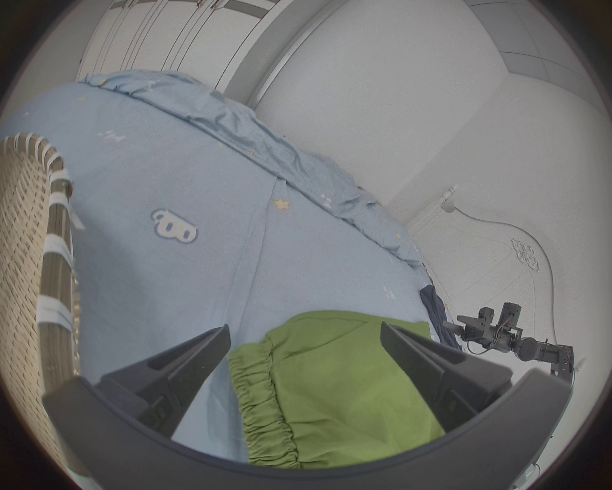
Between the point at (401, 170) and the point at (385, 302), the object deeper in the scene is the point at (401, 170).
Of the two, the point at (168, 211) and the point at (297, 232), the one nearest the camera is the point at (168, 211).
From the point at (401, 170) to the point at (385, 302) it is 1577 mm.
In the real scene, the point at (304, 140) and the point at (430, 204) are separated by 1142 mm, point to point.
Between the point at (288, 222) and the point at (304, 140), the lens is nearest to the point at (288, 222).
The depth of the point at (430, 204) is 1109 mm.
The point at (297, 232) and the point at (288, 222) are 23 mm apart.
